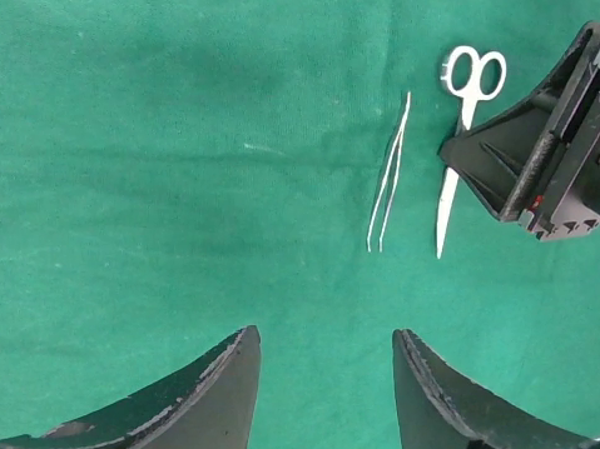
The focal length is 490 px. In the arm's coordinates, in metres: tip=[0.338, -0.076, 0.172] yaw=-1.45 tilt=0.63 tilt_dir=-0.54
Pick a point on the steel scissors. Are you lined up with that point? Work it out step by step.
Steel scissors: at (470, 94)
Going straight down, the gripper lands at: (229, 212)
Offset right in the picture ≈ 0.155 m
Offset up in the picture ≈ 0.061 m
Picture right, in the arm's axes = (cos(yaw), sin(yaw)) = (cos(-1.45), sin(-1.45)) = (0.121, -0.993)
Picture up, in the arm's axes = (-sin(yaw), cos(yaw)) = (0.993, 0.121)
Move = offset right × picture right + offset up × picture up = 0.155 × (0.121, -0.993) + 0.061 × (0.993, 0.121) = (0.079, -0.147) m
Target = tip + move = (0.338, -0.076) + (0.079, -0.147) = (0.417, -0.223) m
Length of the move = √(0.079² + (-0.147)²) = 0.167 m
Lined up (within 0.02 m)? 0.167 ≥ 0.02, so no
